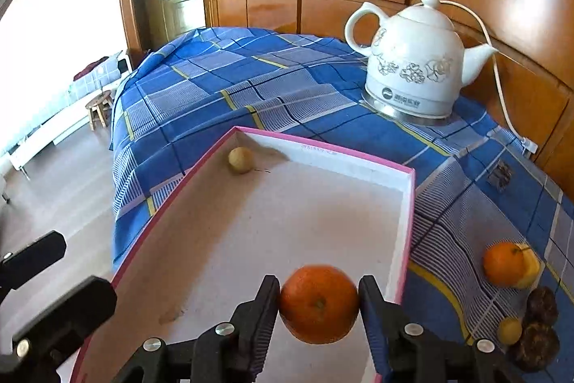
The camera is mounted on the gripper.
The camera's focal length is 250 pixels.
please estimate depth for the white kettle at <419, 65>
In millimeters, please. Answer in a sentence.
The white kettle at <419, 65> appears at a camera distance of 259 millimeters.
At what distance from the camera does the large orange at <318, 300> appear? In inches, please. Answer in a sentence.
The estimated depth of the large orange at <318, 300> from the camera is 4 inches.
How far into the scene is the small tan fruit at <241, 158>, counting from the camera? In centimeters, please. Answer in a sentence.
The estimated depth of the small tan fruit at <241, 158> from the camera is 22 centimeters.
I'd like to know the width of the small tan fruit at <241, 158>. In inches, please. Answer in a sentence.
The physical width of the small tan fruit at <241, 158> comes out to 1 inch.
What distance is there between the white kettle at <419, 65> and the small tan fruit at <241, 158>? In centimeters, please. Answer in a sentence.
The real-world distance between the white kettle at <419, 65> and the small tan fruit at <241, 158> is approximately 25 centimeters.
